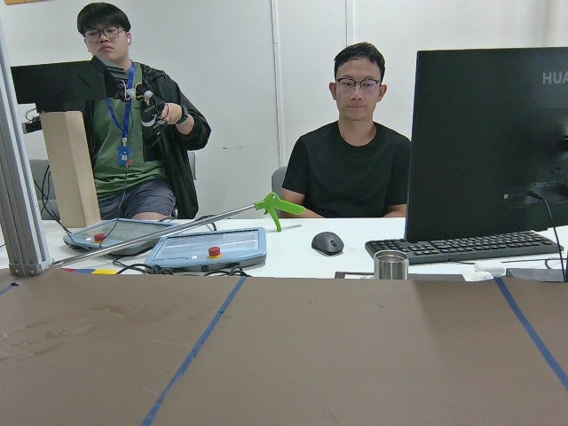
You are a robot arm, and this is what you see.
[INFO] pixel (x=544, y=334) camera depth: 482 mm
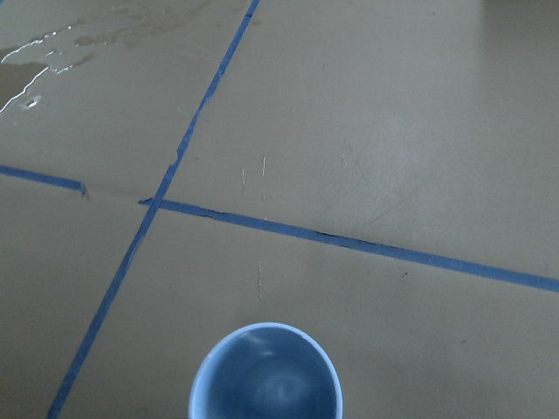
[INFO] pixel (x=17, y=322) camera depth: 351 mm
